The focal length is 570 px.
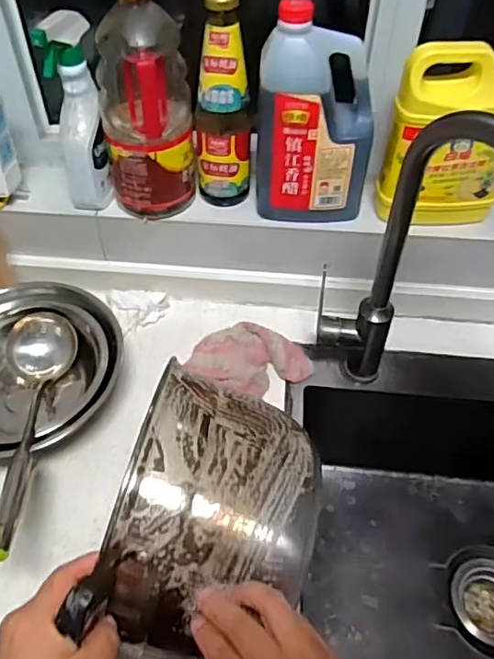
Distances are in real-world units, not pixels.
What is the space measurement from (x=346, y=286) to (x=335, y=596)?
417 millimetres

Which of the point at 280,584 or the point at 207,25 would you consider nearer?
the point at 280,584

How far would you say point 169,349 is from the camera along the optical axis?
31.22 inches

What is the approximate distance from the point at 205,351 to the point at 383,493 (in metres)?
0.359

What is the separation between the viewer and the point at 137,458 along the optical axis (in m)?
0.417

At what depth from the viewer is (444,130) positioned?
0.479m

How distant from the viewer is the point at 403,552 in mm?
849

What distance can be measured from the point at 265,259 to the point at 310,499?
43.6 centimetres

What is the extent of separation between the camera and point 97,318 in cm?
71.3

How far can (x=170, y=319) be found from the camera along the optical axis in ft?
2.703

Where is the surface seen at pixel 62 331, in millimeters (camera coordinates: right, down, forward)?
(-242, 2, 735)

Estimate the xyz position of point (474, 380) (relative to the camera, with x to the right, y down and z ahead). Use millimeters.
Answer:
(297, 66, 779)

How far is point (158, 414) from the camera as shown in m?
0.441

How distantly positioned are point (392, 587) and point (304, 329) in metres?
0.370

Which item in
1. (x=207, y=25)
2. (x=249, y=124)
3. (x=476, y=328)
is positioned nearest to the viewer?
(x=207, y=25)

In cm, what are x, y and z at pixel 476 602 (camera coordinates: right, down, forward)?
(31.9, 37.9, 85.0)

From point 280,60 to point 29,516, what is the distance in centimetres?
57.6

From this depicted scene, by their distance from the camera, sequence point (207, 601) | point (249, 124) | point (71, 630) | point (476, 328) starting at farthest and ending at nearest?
point (476, 328) > point (249, 124) > point (207, 601) > point (71, 630)

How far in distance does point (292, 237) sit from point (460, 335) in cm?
26.6

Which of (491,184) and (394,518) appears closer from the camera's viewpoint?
(491,184)

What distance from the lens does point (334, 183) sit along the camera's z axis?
70.0cm

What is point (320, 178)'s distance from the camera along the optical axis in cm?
69.3

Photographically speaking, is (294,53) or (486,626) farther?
(486,626)
